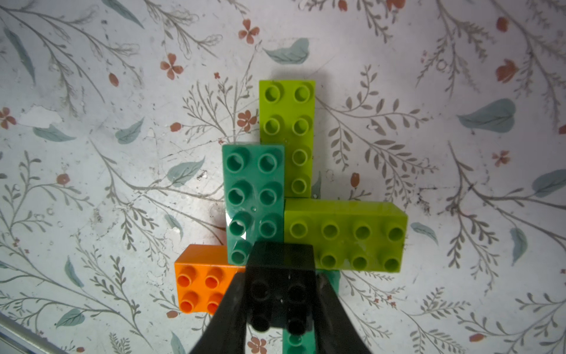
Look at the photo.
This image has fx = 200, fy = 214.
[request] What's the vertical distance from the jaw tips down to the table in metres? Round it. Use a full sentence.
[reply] To bring its tips level with the table, the hand must descend 0.06 metres.
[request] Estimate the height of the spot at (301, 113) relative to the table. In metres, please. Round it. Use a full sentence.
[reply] Measured up from the table, the spot at (301, 113) is at 0.02 metres.
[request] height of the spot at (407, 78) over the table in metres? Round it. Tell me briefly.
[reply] The spot at (407, 78) is 0.00 metres above the table.
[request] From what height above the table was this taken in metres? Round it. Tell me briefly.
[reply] The camera is 0.14 metres above the table.
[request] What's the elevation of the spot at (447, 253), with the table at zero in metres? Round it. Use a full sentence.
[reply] Measured up from the table, the spot at (447, 253) is at 0.00 metres.
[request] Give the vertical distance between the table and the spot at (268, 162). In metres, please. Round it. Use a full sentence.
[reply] Measured up from the table, the spot at (268, 162) is at 0.04 metres.
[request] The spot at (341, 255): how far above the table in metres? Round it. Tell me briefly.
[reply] The spot at (341, 255) is 0.04 metres above the table.
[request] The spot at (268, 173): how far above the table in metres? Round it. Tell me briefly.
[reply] The spot at (268, 173) is 0.04 metres above the table.
